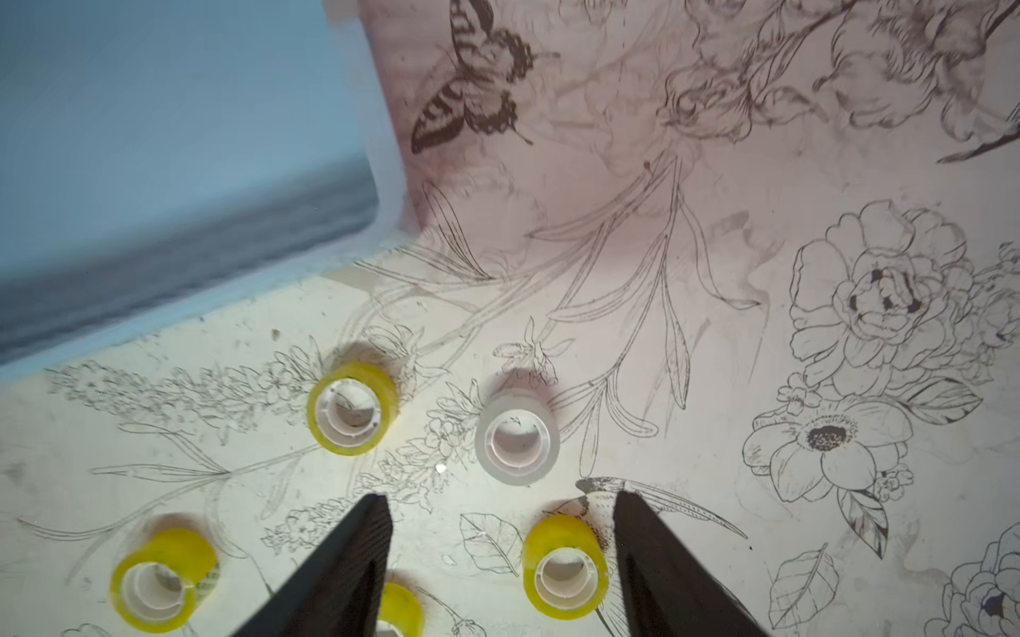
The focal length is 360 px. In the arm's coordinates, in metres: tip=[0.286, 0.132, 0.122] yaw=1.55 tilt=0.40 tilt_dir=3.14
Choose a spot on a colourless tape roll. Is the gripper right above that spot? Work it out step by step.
Colourless tape roll: pixel (518, 434)
Spot straight below the gripper: (505, 399)
Gap right in the picture ≈ 0.007 m
Gap up in the picture ≈ -0.024 m
Picture right, in the arm's axes = (cos(yaw), sin(yaw)) = (cos(1.55), sin(1.55)) = (0.021, 1.000)
Picture up, in the arm's axes = (-sin(yaw), cos(yaw)) = (-1.000, 0.021)
Move = gap right × picture right + gap up × picture up = 0.007 × (0.021, 1.000) + (-0.024) × (-1.000, 0.021) = (0.024, 0.006) m
Target = tip + move = (0.286, 0.132) + (0.024, 0.006) = (0.310, 0.138) m
Distance to move = √(0.024² + 0.006²) = 0.025 m
Lined up (within 0.02 m)? 0.025 ≥ 0.02, so no
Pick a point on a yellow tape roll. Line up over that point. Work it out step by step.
Yellow tape roll: pixel (164, 578)
Spot straight below the gripper: (505, 399)
Gap right in the picture ≈ -0.210 m
Gap up in the picture ≈ -0.112 m
Picture right, in the arm's axes = (cos(yaw), sin(yaw)) = (cos(1.55), sin(1.55)) = (0.021, 1.000)
Picture up, in the arm's axes = (-sin(yaw), cos(yaw)) = (-1.000, 0.021)
Move = gap right × picture right + gap up × picture up = -0.210 × (0.021, 1.000) + (-0.112) × (-1.000, 0.021) = (0.108, -0.212) m
Target = tip + move = (0.286, 0.132) + (0.108, -0.212) = (0.394, -0.080) m
Distance to move = √(0.108² + (-0.212)²) = 0.238 m
Lined up before the move (within 0.02 m)? 0.238 ≥ 0.02, so no
